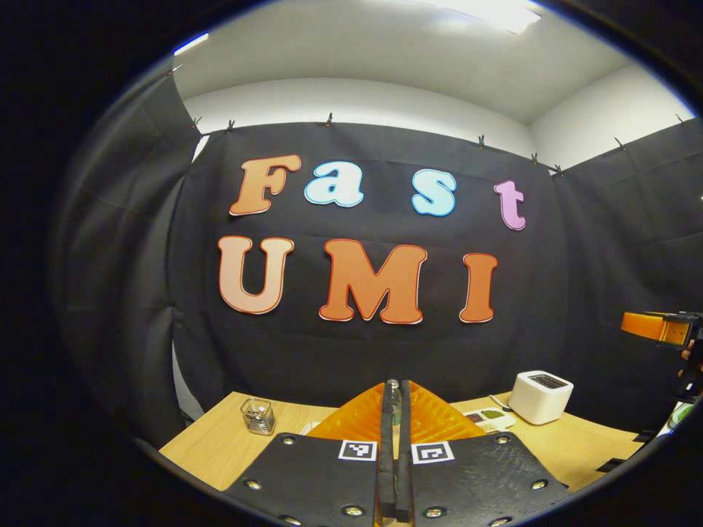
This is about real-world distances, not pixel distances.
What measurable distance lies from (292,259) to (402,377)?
62.8 cm

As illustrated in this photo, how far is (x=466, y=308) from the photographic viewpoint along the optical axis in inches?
30.39

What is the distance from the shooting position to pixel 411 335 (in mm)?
773

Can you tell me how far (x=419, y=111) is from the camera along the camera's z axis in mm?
1243

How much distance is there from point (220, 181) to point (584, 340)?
1673 mm

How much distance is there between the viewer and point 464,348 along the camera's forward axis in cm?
76.1

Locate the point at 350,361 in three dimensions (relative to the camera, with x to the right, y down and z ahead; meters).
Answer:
(-0.017, 0.402, 0.780)

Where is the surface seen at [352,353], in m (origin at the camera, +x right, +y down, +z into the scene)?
(-0.007, 0.361, 0.781)

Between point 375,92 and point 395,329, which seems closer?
point 395,329

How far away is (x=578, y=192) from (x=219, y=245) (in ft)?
5.16

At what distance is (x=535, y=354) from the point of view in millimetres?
739

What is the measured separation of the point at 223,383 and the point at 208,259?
61.6 centimetres

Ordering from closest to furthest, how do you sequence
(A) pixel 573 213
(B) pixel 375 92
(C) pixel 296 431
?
(C) pixel 296 431, (A) pixel 573 213, (B) pixel 375 92

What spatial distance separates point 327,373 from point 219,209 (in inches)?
33.25

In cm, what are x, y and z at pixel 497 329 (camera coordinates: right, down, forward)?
(56.8, 30.5, 76.2)

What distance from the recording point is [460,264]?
782mm

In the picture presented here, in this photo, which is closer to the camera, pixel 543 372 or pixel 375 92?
pixel 543 372

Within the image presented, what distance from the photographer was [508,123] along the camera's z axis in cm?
125.5

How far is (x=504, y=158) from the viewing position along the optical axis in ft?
2.65

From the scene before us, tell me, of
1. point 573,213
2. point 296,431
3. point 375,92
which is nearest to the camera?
point 296,431

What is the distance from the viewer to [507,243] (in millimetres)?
780

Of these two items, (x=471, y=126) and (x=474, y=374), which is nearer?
(x=474, y=374)

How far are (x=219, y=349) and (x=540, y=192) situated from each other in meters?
1.64
